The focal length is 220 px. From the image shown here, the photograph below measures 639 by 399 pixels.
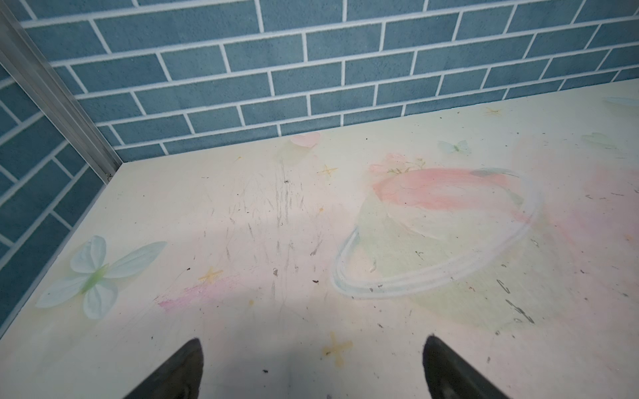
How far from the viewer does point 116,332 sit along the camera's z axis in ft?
0.64

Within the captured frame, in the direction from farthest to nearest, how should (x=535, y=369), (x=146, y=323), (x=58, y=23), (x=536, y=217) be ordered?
(x=58, y=23)
(x=536, y=217)
(x=146, y=323)
(x=535, y=369)

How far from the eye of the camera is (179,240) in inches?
10.16

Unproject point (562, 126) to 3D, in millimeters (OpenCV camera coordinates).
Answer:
(395, -134, 352)

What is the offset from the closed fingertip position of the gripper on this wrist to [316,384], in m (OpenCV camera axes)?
(0.005, 0.059, 0.064)

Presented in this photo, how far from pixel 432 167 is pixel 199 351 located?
326mm

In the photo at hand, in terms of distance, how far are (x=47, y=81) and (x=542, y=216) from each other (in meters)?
0.66

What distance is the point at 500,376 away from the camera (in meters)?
0.15

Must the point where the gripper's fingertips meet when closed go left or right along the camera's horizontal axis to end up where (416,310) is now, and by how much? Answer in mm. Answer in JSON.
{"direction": "right", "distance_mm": 88}

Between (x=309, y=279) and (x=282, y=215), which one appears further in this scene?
(x=282, y=215)

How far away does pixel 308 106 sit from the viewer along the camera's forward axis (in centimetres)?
41.1

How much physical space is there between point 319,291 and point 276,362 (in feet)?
0.20

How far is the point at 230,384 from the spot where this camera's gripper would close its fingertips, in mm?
108

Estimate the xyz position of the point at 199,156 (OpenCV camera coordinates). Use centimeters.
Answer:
(-18.8, -9.4, 37.4)

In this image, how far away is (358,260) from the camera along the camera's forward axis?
8.70 inches

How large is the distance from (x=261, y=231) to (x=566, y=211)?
33.5 cm

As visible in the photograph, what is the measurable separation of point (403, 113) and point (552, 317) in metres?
0.38

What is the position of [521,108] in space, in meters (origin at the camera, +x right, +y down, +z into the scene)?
(0.374, -0.180, 0.398)

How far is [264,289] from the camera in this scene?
0.686ft

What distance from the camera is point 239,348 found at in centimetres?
17.7

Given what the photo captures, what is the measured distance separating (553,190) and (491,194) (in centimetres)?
7.1

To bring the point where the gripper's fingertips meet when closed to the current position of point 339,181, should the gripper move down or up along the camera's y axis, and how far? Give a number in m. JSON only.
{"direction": "up", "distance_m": 0.096}

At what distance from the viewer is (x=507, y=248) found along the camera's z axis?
218 millimetres

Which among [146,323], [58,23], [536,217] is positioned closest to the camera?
[146,323]

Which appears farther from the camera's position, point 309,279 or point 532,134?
point 532,134

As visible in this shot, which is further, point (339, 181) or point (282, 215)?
point (339, 181)

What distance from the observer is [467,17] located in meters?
0.36
